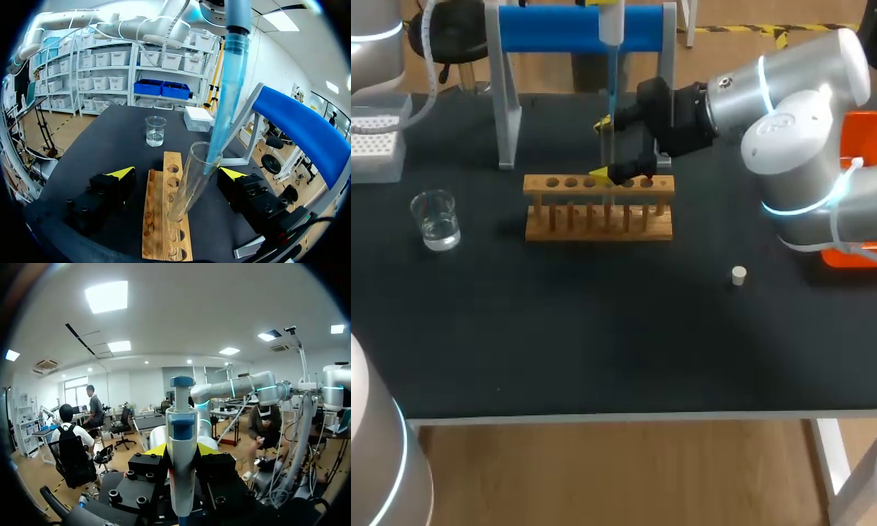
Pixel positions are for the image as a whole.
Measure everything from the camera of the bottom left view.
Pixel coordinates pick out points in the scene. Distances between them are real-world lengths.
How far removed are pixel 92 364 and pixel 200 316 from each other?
3534 millimetres

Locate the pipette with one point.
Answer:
[181, 422]

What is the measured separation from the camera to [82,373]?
3.503m

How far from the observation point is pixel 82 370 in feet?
10.512

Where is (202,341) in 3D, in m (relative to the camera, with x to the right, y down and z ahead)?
(0.638, -1.729, 3.088)

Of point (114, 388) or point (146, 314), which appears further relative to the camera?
point (114, 388)

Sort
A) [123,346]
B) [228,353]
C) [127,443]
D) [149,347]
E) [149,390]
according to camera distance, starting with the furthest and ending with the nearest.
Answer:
[149,390] > [228,353] > [149,347] > [127,443] > [123,346]

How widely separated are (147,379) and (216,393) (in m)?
4.929

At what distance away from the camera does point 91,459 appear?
881mm

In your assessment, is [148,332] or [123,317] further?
[148,332]

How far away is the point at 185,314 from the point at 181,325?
40.7cm

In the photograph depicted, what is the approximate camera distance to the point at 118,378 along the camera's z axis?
4610 millimetres

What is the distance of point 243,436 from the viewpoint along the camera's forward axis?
2.594 m

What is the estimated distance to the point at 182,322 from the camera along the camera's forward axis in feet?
6.547

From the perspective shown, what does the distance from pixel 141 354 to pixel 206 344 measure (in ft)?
7.015

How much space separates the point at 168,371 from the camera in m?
5.540

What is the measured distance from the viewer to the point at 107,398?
442.3 cm

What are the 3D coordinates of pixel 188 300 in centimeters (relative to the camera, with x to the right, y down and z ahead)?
(12.3, -154.8, 130.9)
